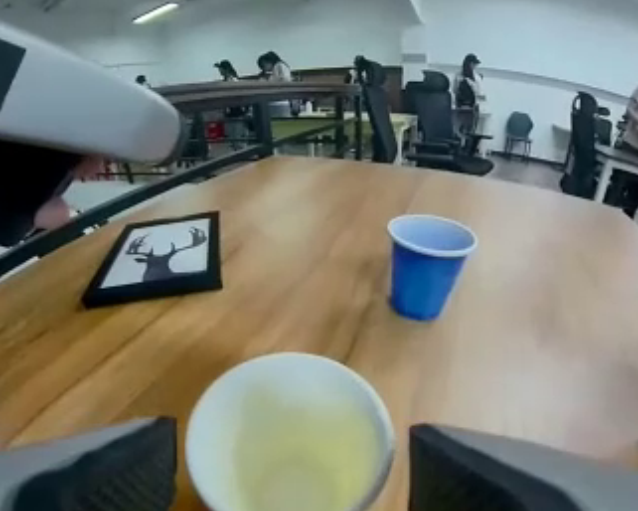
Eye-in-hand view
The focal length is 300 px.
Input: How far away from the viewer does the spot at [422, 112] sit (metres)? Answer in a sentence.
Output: The spot at [422, 112] has a depth from the camera of 2.37 metres.
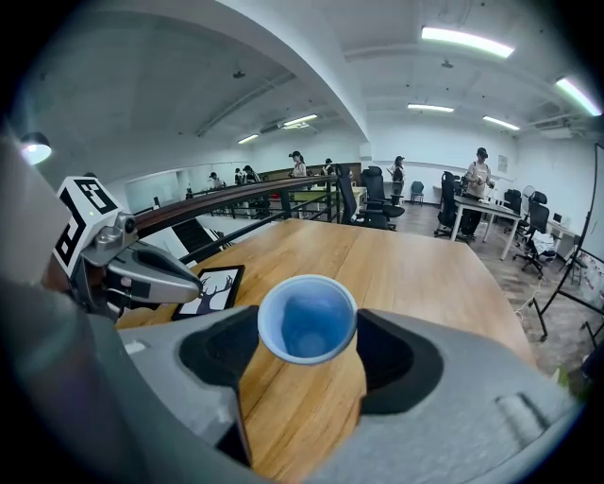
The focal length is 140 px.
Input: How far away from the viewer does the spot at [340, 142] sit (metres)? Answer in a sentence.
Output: The spot at [340, 142] has a depth from the camera of 4.68 metres.
